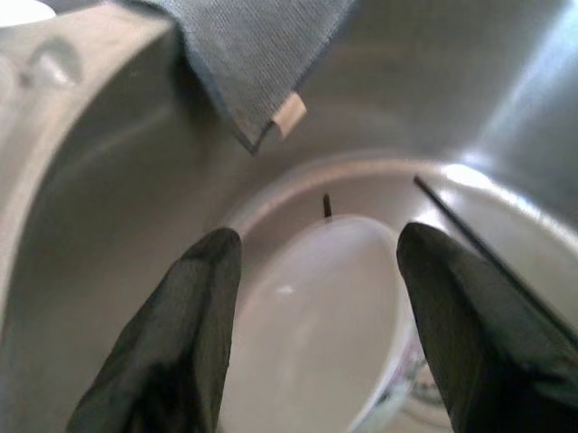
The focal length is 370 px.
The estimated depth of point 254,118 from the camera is 20.2 cm.
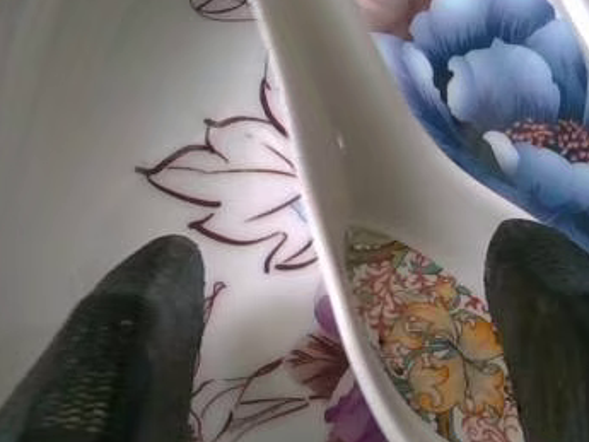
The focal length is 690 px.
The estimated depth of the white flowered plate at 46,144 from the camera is 12.7 cm.
